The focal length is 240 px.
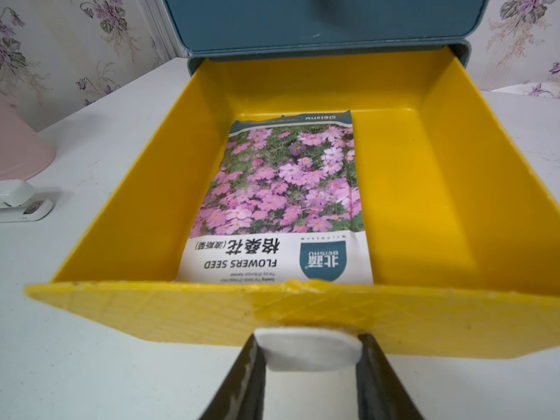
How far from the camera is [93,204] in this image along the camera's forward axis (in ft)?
1.082

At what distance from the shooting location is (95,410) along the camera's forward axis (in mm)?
184

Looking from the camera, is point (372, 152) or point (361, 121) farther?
point (361, 121)

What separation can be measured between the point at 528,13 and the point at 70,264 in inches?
23.77

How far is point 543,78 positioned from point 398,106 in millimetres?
394

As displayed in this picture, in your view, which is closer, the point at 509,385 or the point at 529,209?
the point at 529,209

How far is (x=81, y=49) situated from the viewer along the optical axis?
21.55 inches

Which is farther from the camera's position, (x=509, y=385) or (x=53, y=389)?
(x=53, y=389)

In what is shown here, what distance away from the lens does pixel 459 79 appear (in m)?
0.150

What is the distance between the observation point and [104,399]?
0.187 meters

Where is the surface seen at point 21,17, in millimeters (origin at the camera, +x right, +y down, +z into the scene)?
(-446, -312, 472)

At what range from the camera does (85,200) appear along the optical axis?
33.6 centimetres

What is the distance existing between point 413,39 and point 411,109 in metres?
0.083

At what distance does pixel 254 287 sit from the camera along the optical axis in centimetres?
7.9

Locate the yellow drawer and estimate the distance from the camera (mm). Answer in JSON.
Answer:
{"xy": [426, 218], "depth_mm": 156}

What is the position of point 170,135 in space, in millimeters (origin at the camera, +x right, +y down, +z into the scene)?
(-67, -43, 160)

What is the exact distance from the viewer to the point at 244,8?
14.6 centimetres

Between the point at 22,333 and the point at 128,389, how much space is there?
11.9 cm

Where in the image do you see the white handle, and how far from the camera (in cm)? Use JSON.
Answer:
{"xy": [308, 355], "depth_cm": 8.6}
